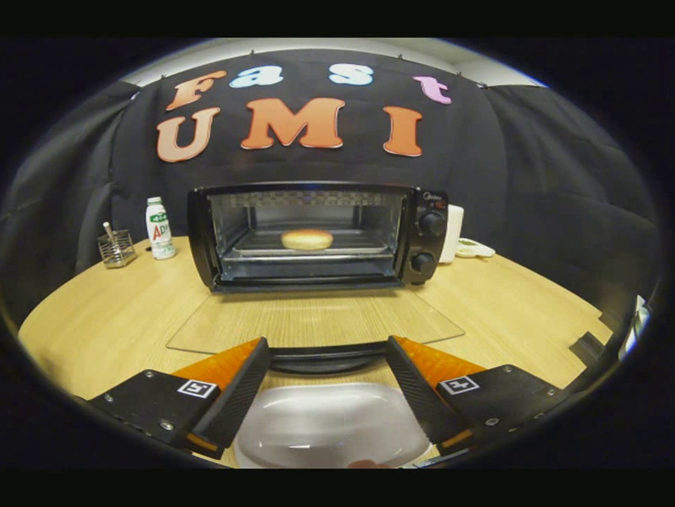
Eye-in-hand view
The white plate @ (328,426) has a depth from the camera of 12.9cm.
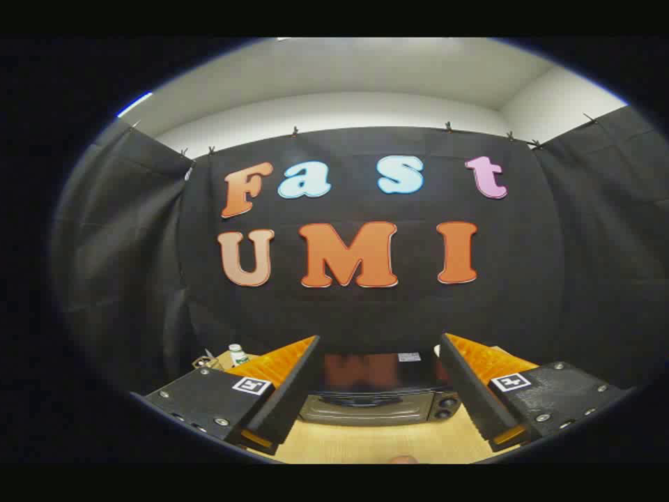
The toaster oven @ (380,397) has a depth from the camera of 36.9cm.
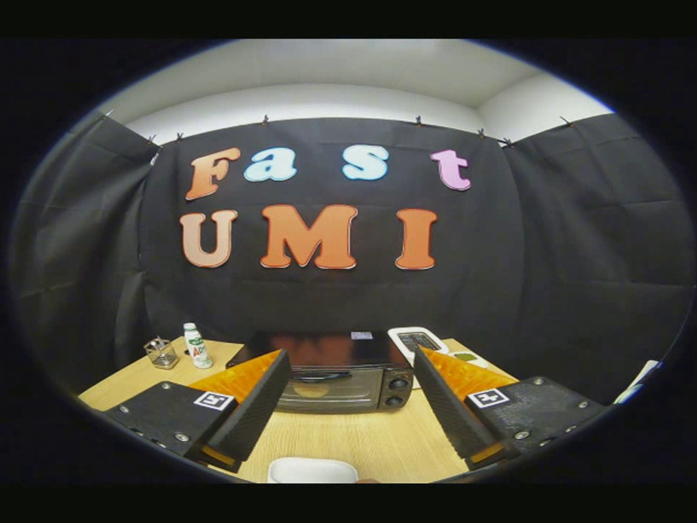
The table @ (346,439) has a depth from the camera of 35.0cm.
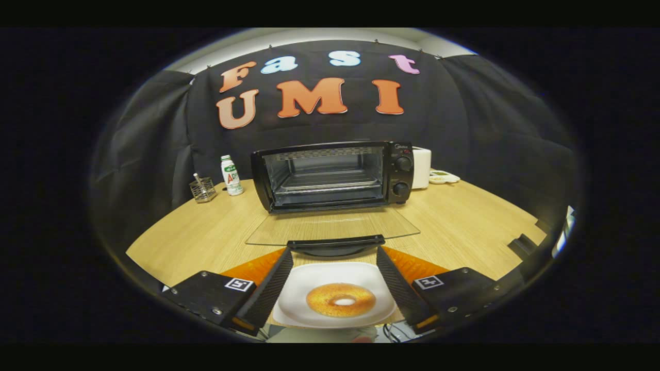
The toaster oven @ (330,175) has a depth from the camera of 51.2cm.
